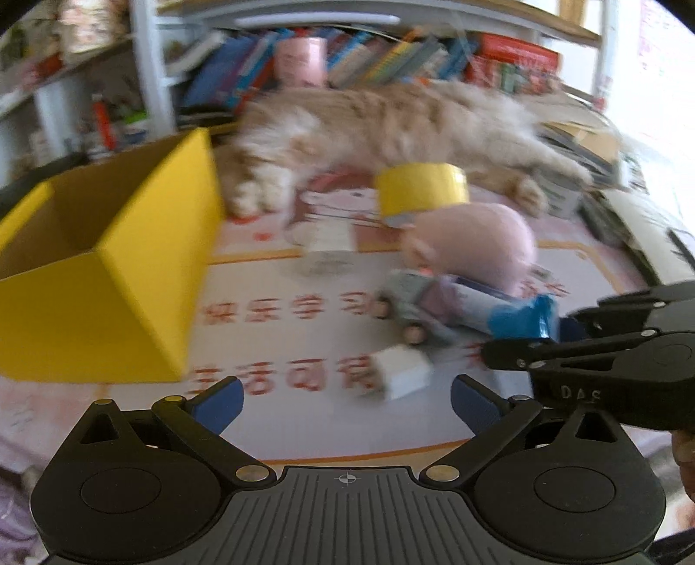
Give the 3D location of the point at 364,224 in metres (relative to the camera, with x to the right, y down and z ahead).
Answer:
(0.015, -0.078, 0.334)

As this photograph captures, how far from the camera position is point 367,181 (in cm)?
40.8

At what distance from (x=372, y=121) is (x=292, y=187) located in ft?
0.462

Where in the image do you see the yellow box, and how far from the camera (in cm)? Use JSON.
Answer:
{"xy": [109, 278], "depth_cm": 12.9}

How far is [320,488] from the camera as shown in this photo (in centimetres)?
5.6

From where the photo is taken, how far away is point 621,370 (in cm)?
8.0

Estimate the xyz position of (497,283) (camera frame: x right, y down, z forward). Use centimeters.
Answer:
(11.0, -1.2, 22.4)

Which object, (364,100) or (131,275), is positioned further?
(364,100)

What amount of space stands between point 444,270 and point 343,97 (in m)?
0.309

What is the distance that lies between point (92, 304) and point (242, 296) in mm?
135

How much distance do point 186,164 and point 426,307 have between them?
22.0 centimetres

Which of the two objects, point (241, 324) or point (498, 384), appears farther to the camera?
point (241, 324)

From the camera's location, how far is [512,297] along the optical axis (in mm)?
212

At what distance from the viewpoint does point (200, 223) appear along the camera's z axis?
0.869 feet

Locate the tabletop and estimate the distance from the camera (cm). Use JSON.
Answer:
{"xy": [304, 417], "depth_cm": 18.8}

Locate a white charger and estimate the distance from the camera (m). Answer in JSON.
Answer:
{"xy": [402, 376], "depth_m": 0.181}

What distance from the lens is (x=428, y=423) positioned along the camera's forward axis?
18.4cm

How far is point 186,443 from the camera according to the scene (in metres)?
0.067

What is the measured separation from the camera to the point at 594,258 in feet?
0.995

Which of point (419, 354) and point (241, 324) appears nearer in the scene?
point (419, 354)
